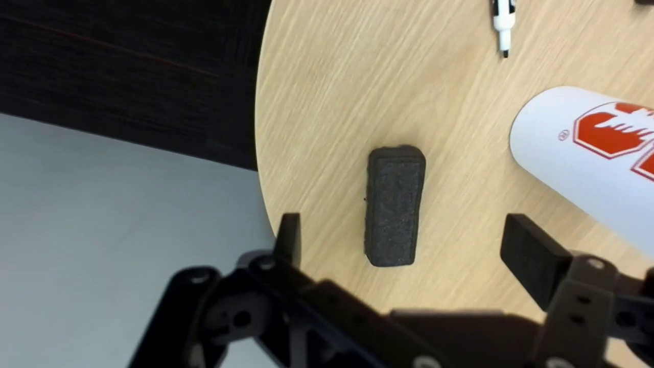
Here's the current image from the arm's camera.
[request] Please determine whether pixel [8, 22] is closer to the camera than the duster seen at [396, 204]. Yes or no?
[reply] no
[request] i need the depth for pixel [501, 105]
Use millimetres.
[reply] approximately 357 mm
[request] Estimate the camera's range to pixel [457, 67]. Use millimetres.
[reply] approximately 338 mm
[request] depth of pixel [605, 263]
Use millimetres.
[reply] approximately 115 mm
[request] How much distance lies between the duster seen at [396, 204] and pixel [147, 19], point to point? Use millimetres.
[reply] approximately 894 mm
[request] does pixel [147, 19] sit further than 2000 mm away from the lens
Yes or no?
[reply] no
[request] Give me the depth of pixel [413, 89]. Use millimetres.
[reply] approximately 342 mm
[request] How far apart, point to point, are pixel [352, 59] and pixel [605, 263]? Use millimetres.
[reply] approximately 258 mm
